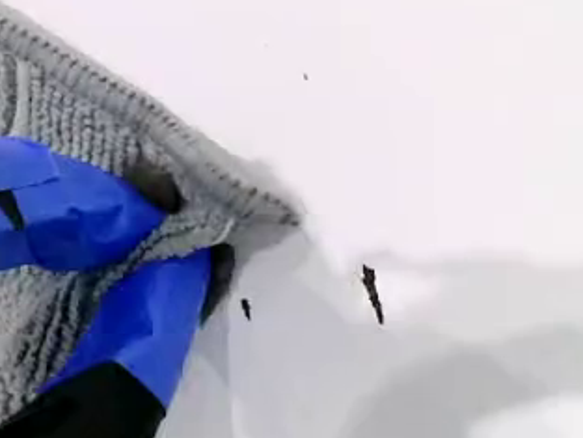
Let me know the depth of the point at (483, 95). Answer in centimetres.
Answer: Approximately 13.7 cm
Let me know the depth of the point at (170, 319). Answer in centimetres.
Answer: Approximately 12.6 cm
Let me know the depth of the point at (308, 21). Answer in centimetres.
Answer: Approximately 14.5 cm
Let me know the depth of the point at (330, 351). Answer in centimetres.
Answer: Approximately 15.0 cm
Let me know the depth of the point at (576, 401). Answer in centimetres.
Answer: Approximately 13.9 cm
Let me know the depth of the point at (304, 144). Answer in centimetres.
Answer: Approximately 14.7 cm
